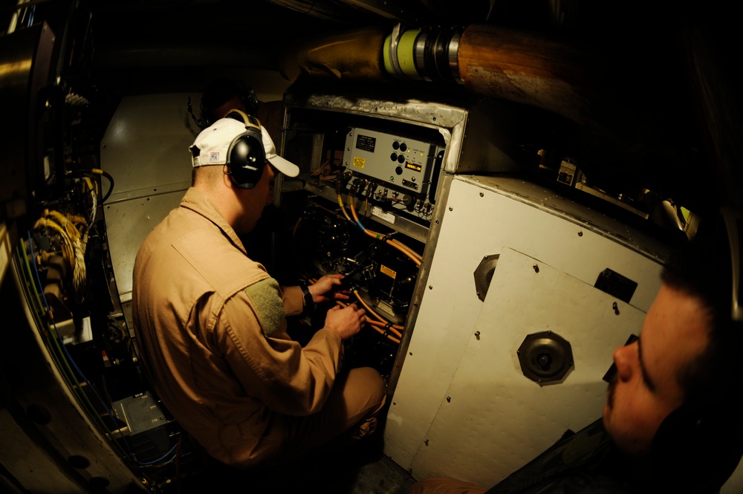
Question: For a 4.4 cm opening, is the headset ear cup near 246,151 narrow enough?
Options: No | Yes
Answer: No

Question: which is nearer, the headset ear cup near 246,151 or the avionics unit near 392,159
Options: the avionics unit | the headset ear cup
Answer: the headset ear cup

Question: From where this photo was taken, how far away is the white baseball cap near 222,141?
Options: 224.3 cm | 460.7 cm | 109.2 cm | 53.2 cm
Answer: 109.2 cm

